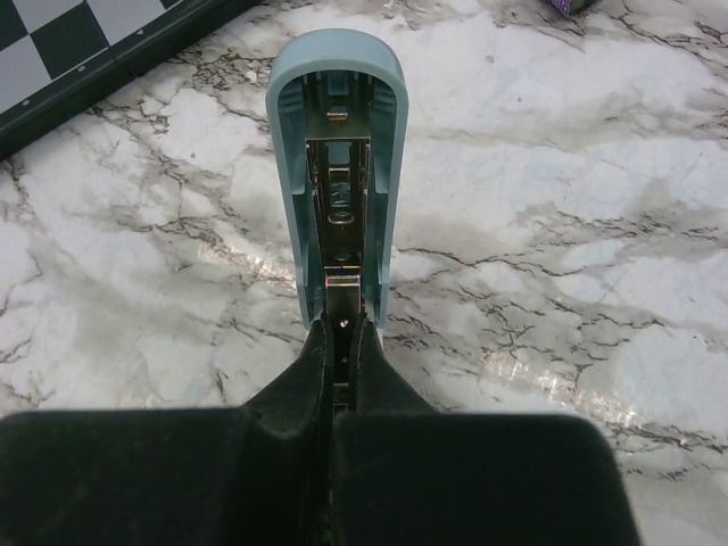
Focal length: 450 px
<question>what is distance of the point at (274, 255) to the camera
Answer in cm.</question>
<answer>About 23 centimetres</answer>
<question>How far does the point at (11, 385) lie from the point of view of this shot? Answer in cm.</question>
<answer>About 23 centimetres</answer>
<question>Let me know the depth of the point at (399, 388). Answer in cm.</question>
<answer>About 9 centimetres</answer>
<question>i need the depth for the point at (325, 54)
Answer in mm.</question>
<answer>About 86 millimetres</answer>
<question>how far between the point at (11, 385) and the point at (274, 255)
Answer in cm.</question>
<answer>About 15 centimetres</answer>
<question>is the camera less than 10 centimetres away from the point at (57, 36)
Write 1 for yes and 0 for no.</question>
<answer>0</answer>
